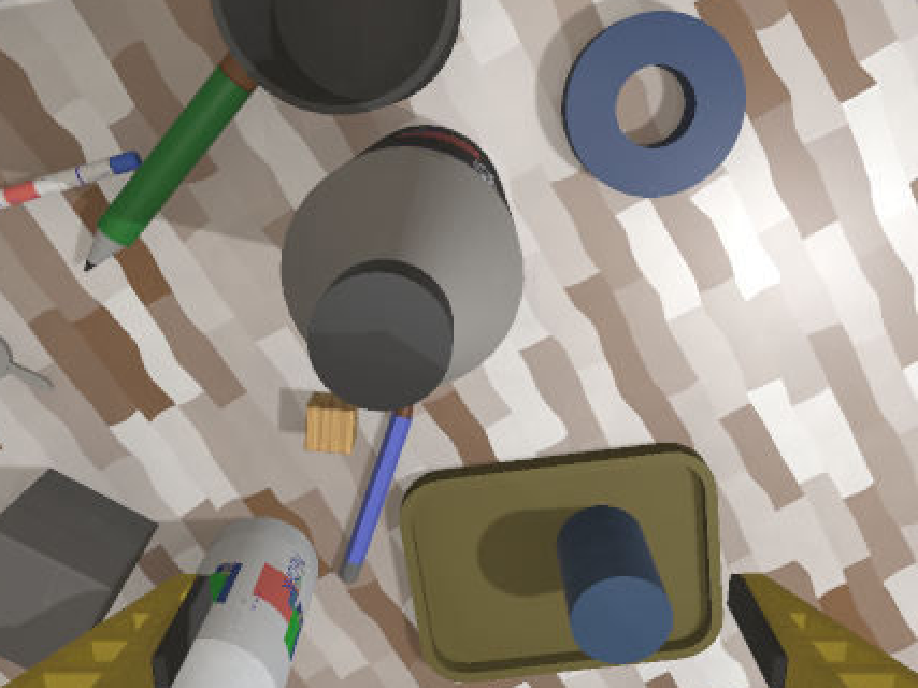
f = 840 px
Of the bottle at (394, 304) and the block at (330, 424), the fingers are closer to the bottle.
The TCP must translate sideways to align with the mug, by 54 mm left.
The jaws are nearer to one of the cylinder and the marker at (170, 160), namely the cylinder.
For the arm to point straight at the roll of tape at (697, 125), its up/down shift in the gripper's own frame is 78 mm up.
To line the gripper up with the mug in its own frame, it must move 119 mm up.
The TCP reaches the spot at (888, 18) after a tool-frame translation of 171 mm right, 119 mm up and 228 mm forward.
